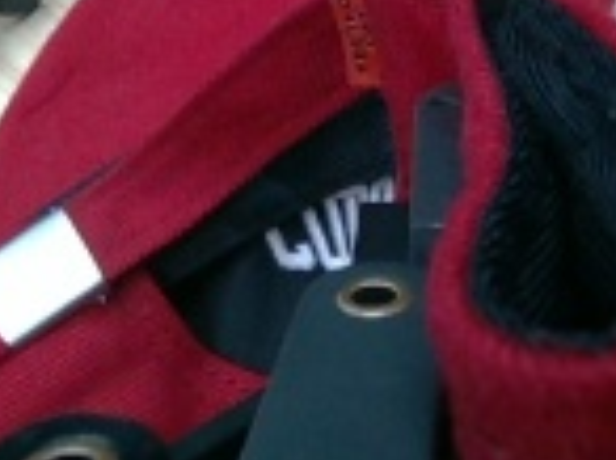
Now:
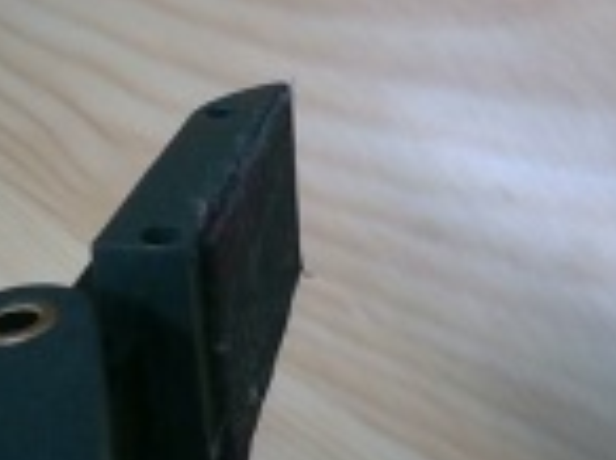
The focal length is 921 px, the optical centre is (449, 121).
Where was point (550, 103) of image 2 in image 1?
out of view
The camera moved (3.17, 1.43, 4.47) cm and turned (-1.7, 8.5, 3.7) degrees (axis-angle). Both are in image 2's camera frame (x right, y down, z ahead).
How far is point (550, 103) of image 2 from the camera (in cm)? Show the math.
Match in image 1: out of view, so can't triangulate
Depth: about 16.1 cm
